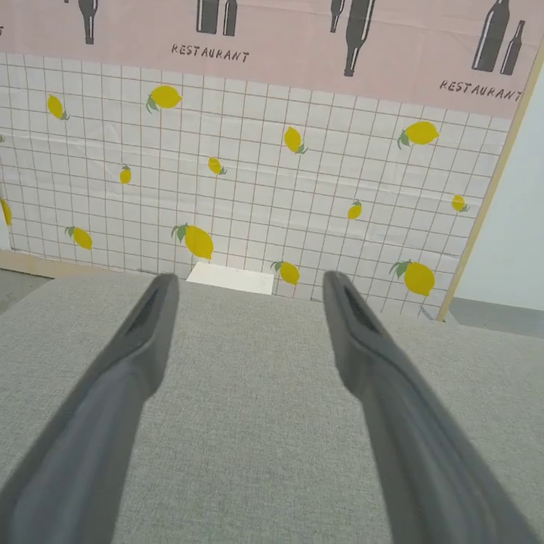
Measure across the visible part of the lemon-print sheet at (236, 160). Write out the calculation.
True size ≈ 46.8 cm
Edge pixels: (222, 265), (248, 81)
Size in the image = √((248 − 222)² + (265 − 81)²) = 186 px
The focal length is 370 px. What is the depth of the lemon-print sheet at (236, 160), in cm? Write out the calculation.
Distance = focal length × true size ÷ size in the image = 370 × 46.8 ÷ 186 = 93.1 cm
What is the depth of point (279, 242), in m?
0.982
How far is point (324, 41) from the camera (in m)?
0.780
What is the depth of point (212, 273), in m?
0.995
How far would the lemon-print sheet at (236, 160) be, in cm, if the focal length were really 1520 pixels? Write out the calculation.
Distance = focal length × true size ÷ size in the image = 1520 × 46.8 ÷ 186 = 382.5 cm
